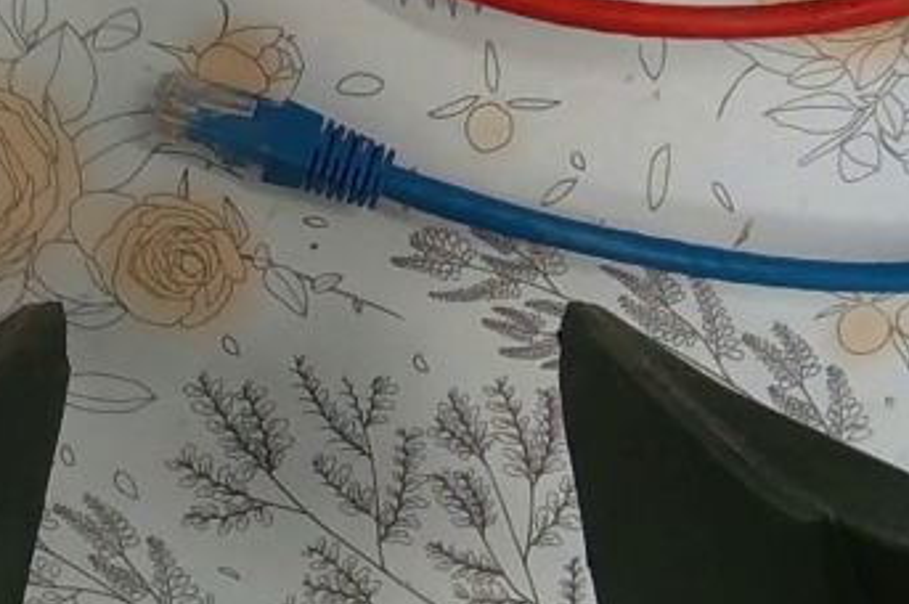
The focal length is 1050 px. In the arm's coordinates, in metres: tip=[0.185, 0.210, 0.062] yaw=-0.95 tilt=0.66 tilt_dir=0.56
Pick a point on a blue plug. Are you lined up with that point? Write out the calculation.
Blue plug: pixel (258, 136)
Going straight down, the gripper lands at: (303, 239)
Gap right in the image ≈ -0.008 m
Gap up in the image ≈ 0.022 m
Image right, in the arm's axes = (cos(yaw), sin(yaw)) = (cos(-0.95), sin(-0.95)) = (0.582, -0.813)
Image up, in the arm's axes = (-sin(yaw), cos(yaw)) = (0.813, 0.582)
Move = gap right × image right + gap up × image up = -0.008 × (0.582, -0.813) + 0.022 × (0.813, 0.582) = (0.013, 0.019) m
Target = tip + move = (0.185, 0.210) + (0.013, 0.019) = (0.198, 0.229) m
Length of the move = √(0.013² + 0.019²) = 0.023 m
Lined up (within 0.02 m)? 0.023 ≥ 0.02, so no
